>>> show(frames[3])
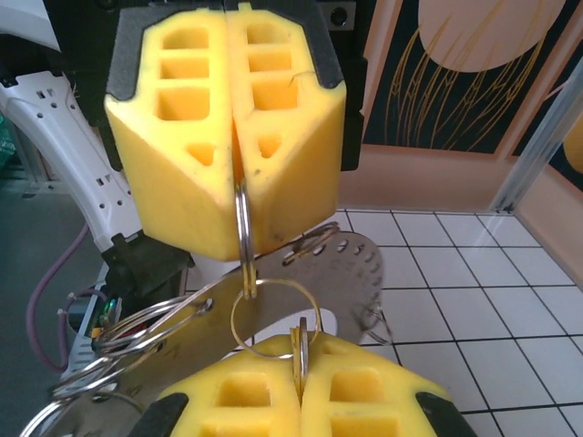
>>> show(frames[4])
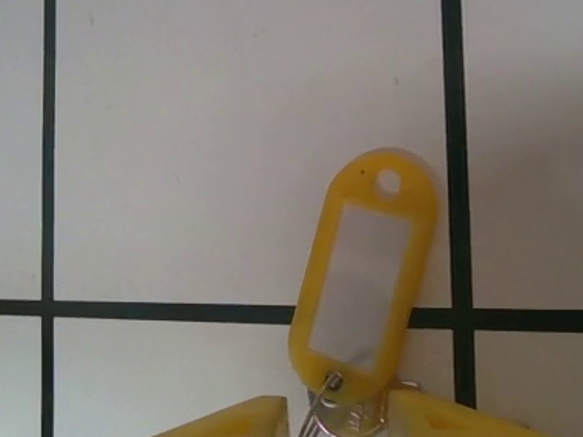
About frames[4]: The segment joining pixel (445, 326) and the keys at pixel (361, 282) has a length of 2 cm.
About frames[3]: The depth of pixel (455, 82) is 67 cm.
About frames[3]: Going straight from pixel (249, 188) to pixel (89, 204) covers 39 cm.
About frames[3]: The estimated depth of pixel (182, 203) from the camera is 7 cm.
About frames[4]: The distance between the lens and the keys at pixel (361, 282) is 12 cm.
